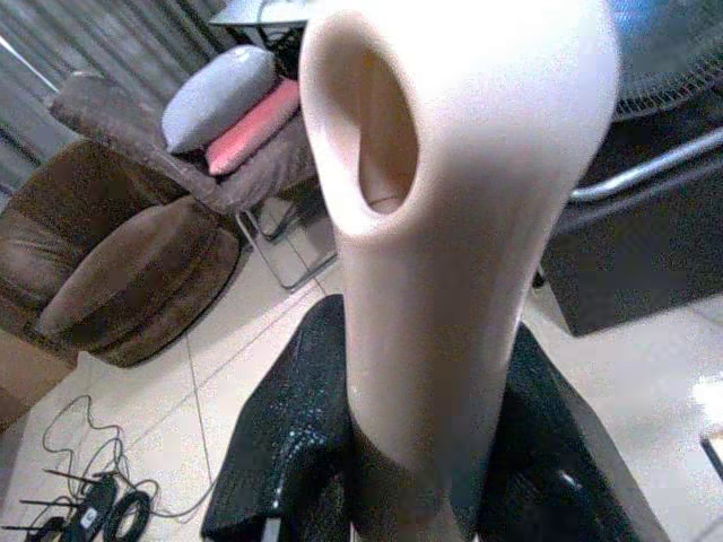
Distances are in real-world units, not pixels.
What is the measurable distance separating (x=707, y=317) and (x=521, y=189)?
1.02 m

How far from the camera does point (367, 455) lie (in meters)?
0.06

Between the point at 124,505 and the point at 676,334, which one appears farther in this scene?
the point at 124,505

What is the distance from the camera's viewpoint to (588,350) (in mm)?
925

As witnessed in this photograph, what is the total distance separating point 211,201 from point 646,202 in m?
1.10

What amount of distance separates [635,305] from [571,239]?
24.8 cm

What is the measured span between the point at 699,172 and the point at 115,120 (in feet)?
4.46

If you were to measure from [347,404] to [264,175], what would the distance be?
4.426 feet

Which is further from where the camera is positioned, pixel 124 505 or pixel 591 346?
pixel 124 505

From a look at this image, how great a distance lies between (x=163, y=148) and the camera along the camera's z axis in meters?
1.32

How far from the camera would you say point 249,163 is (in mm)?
1393

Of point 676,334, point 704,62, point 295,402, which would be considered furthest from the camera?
point 676,334

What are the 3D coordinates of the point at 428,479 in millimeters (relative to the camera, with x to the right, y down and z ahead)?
(9, 28, 60)

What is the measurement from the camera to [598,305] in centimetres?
88.1

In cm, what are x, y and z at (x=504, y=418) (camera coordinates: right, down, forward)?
(2.0, 2.1, 6.4)

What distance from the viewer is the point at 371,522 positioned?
0.07 metres

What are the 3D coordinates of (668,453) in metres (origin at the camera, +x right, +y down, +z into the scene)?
(0.509, 0.304, 0.759)

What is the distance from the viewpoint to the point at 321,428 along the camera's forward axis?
55 mm

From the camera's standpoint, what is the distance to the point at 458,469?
61 millimetres

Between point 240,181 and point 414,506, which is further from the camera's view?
point 240,181

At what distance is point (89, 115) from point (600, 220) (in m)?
1.21

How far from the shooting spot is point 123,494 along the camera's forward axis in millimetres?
1389

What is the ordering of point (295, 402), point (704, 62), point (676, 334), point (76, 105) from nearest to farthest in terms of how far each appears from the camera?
point (295, 402) → point (704, 62) → point (676, 334) → point (76, 105)
